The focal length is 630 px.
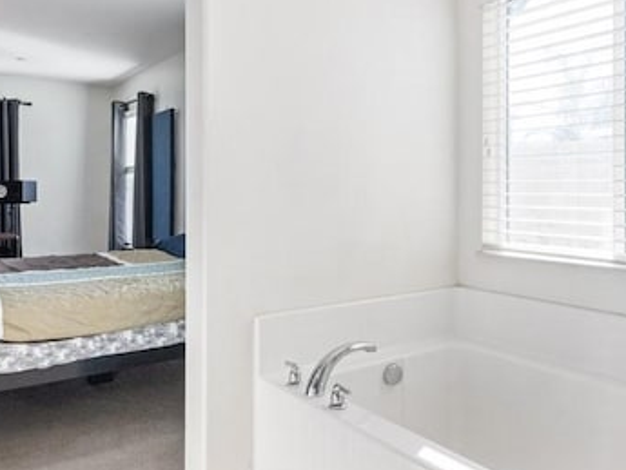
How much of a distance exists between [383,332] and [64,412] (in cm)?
193

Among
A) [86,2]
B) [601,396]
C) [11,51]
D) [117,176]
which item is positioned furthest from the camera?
[117,176]

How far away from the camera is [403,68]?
8.65ft

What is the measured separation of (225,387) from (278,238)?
0.55 m

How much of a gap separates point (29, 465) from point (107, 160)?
5.33 metres

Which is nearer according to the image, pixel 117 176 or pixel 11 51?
pixel 11 51

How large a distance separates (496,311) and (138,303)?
70.5 inches

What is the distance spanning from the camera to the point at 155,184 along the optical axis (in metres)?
6.25

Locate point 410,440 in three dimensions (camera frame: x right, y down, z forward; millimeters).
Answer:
(268, 550, 1701)

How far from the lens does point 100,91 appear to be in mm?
7686

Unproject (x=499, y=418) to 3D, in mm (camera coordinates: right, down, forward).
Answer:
(756, 737, 2502)

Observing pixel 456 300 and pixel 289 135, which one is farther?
pixel 456 300

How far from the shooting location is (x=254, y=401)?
2.30 metres

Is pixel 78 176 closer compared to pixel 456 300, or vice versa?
pixel 456 300

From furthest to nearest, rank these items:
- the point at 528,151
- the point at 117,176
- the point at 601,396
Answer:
the point at 117,176 → the point at 528,151 → the point at 601,396

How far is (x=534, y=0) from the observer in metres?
2.48

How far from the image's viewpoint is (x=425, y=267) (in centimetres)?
278

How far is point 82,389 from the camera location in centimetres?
393

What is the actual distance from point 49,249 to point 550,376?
647 centimetres

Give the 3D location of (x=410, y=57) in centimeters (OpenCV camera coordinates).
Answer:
(43, -77, 265)

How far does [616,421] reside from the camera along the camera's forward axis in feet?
6.93

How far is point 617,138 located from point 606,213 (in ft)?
0.92

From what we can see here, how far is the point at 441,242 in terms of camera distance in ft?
9.29
